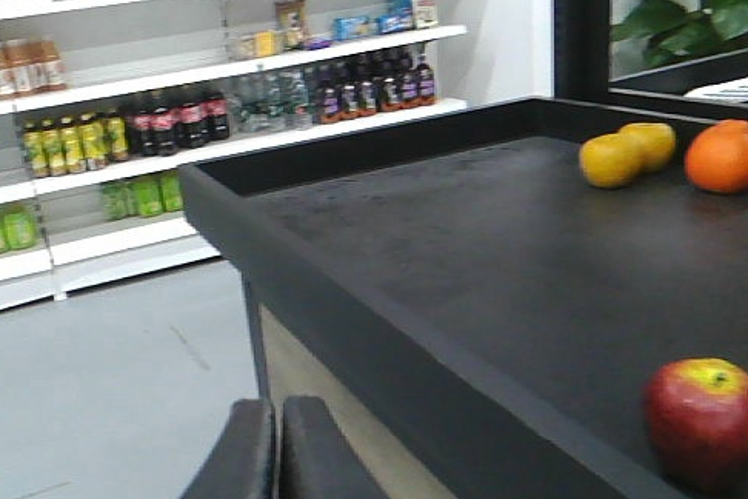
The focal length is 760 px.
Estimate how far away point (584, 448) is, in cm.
45.1
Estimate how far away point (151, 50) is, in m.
3.091
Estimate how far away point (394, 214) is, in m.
1.123
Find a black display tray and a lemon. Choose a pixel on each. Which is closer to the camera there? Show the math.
Black display tray: at (499, 302), depth ≈ 81.2 cm
Lemon: at (611, 157), depth ≈ 110.2 cm
Depths: 81.2 < 110.2
Closer to the camera: black display tray
